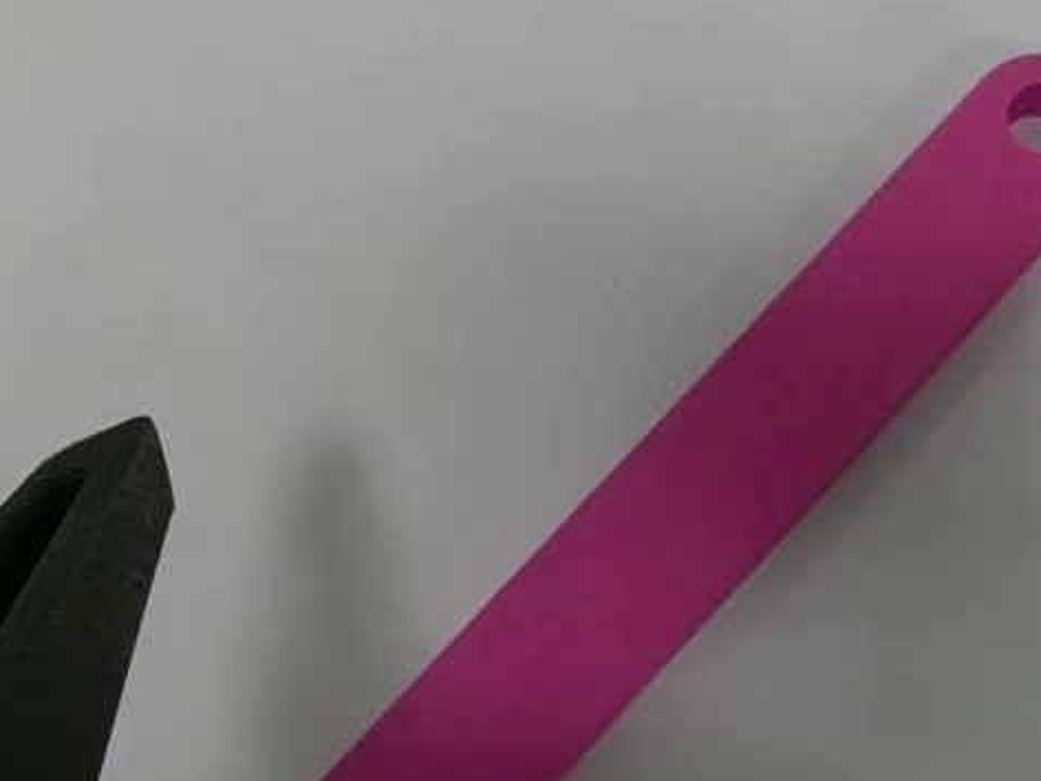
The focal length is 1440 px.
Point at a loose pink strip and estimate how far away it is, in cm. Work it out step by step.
Position in the image: (702, 497)
Endpoints: (638, 443), (764, 560)
Size in pixels = sqrt((764 - 638)^2 + (560 - 443)^2) = 172 px
True size ≈ 1.8 cm
Distance = focal length * true size / size in pixels = 1440 * 1.8 / 172 = 15.1 cm
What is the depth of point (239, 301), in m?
0.171
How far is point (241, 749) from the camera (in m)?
0.157
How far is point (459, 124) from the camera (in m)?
0.175
